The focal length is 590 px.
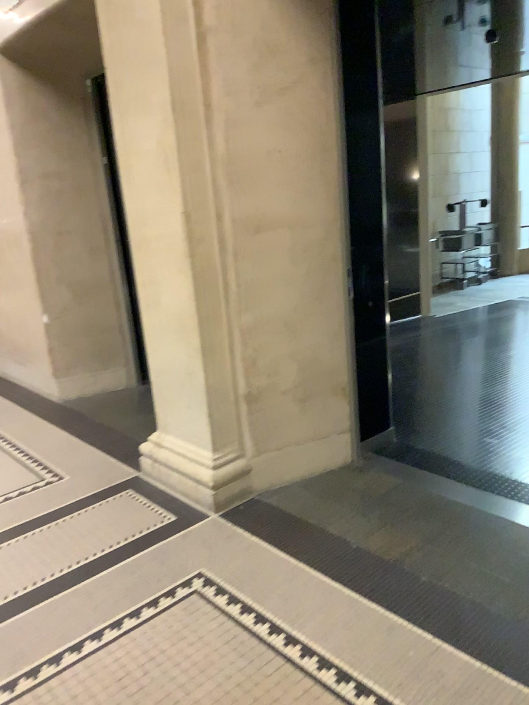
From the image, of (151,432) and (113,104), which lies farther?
(151,432)

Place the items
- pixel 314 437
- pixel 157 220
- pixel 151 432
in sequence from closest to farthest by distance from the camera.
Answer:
pixel 157 220 < pixel 314 437 < pixel 151 432

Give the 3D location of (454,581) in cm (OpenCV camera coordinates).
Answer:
(74, 92, 228)

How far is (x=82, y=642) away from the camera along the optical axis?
7.01ft

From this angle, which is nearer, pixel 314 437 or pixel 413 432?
pixel 314 437

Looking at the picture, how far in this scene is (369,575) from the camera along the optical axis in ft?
7.73

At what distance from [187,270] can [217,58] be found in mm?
961

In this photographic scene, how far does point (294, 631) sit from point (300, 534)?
0.61 meters

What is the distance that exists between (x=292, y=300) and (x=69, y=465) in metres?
1.79

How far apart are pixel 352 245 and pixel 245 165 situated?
2.36 ft

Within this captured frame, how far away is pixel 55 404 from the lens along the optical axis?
4824mm

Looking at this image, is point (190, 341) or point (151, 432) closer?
point (190, 341)

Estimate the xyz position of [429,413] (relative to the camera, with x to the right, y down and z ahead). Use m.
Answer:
(1.05, 0.43, 3.71)

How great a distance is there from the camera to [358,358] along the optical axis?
3275 millimetres

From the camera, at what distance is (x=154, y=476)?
11.1 ft

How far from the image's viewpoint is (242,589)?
2.34 m

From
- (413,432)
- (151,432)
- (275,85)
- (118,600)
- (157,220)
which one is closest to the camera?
(118,600)

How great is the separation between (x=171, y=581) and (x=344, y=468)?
1.24 meters

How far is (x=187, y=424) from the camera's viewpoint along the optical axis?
3.19 metres

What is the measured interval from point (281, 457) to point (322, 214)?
129 centimetres

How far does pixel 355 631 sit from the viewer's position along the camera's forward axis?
2070 millimetres

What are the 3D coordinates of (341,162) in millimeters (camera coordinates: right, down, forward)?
(398, -926, 2990)

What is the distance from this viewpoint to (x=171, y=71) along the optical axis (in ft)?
8.55
